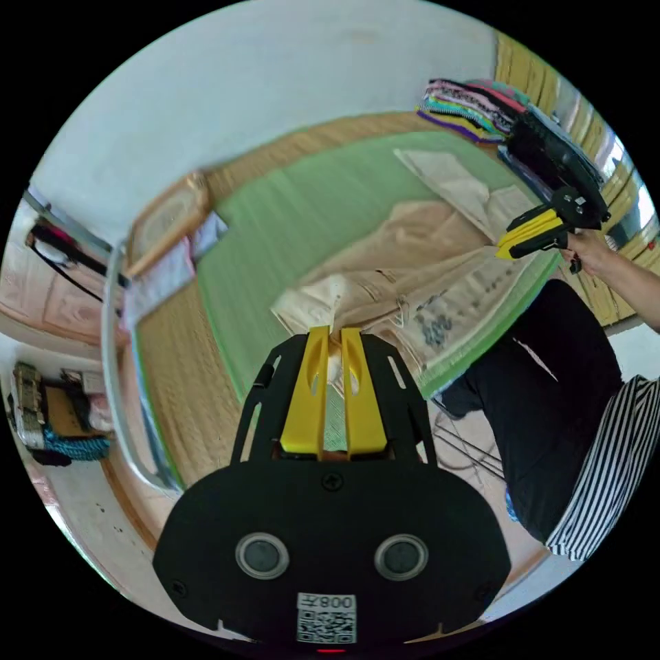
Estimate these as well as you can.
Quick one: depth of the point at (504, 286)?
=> Somewhere near 0.384m.
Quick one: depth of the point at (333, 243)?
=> Somewhere near 0.455m.
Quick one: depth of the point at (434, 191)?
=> Somewhere near 0.468m.
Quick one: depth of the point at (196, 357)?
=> Somewhere near 0.429m.
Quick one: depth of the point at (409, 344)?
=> Somewhere near 0.359m.
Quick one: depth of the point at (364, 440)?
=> Somewhere near 0.064m.
